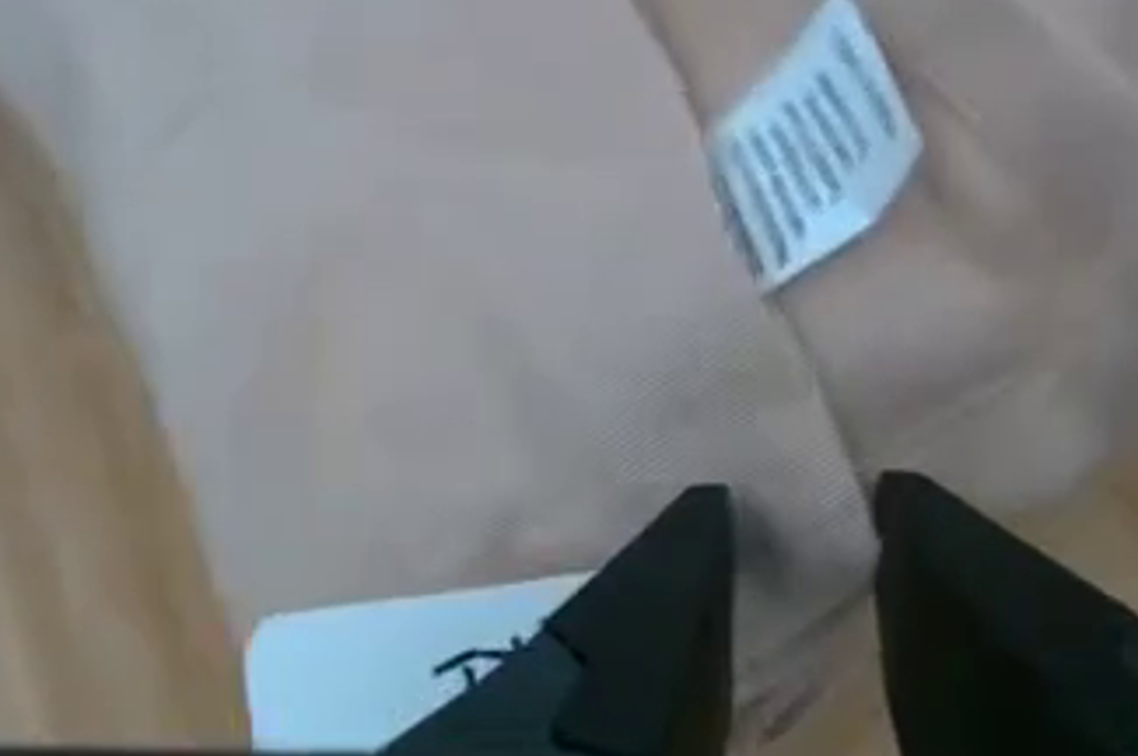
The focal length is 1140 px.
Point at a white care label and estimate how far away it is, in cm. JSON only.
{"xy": [814, 134], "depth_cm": 12.6}
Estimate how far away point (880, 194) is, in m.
0.121
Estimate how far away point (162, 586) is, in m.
0.165
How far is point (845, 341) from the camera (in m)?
0.119
